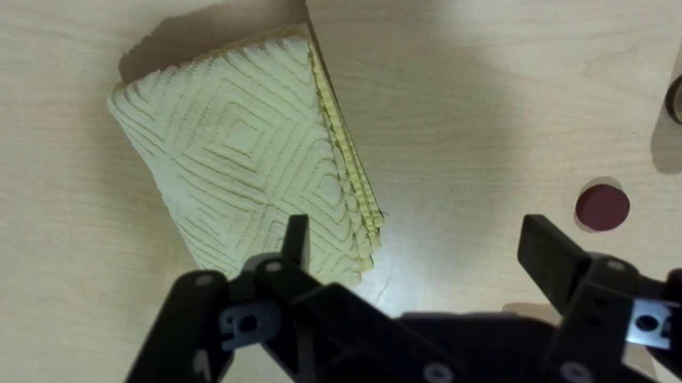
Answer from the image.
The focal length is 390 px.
(1) Give the depth of the towel relative to the camera. (in inches)
Solution: 11.3in
(2) How wide does the hand have to open to take the dark red cap, in inches?
Solution: 1.7in
